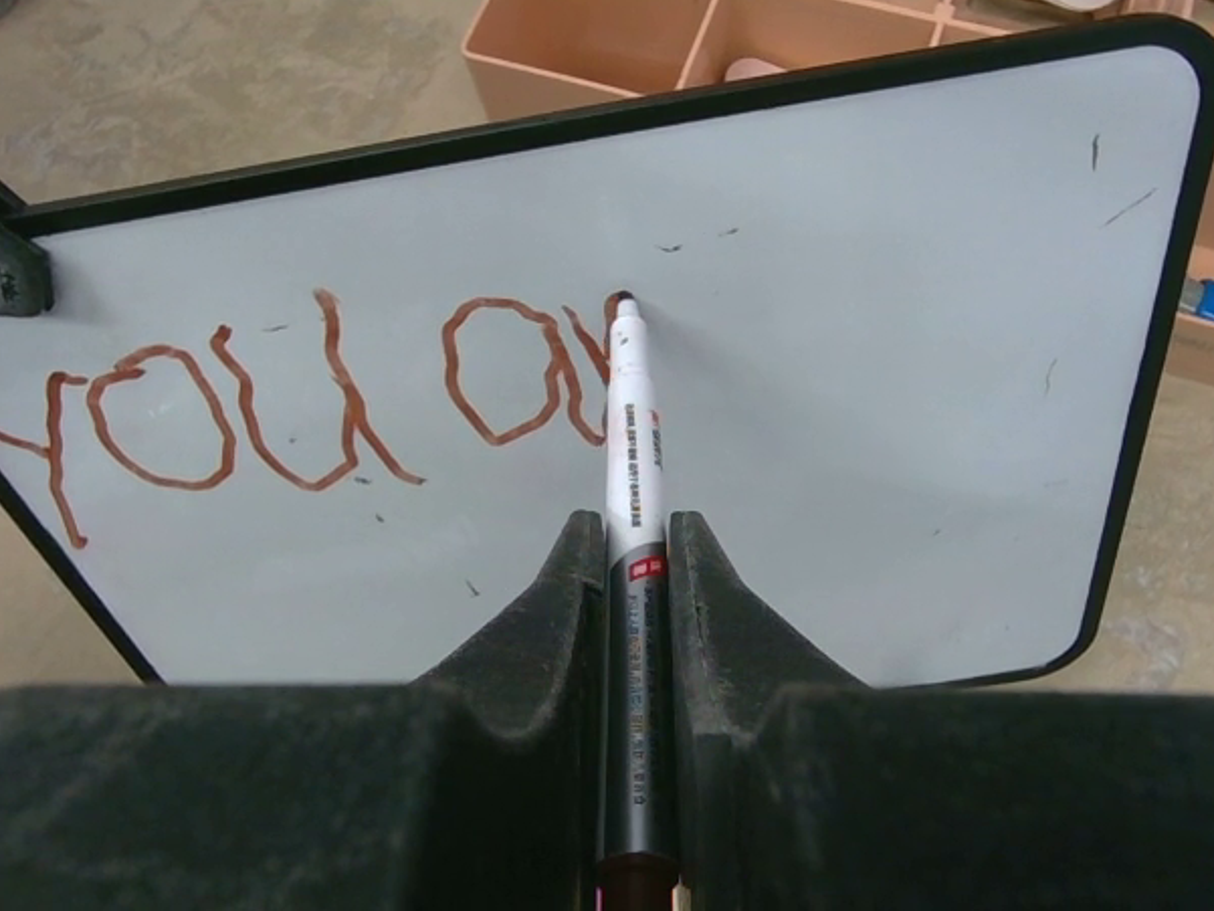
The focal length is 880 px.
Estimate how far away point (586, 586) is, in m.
0.106
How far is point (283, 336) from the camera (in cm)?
19.9
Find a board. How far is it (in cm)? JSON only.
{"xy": [279, 437], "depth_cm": 21.5}
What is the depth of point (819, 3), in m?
0.316
